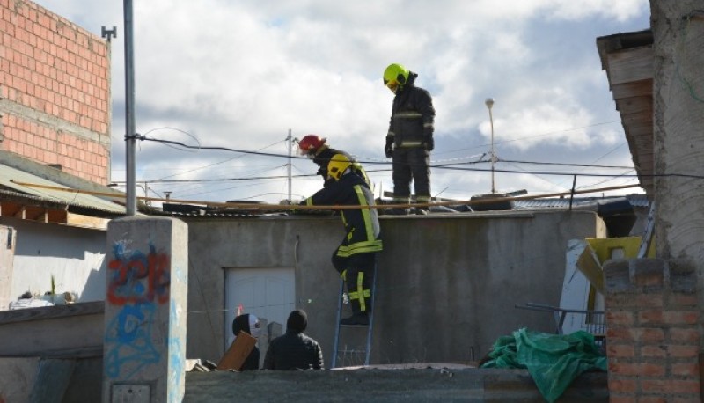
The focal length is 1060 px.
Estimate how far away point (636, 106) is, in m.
8.594
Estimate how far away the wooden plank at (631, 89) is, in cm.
824.6
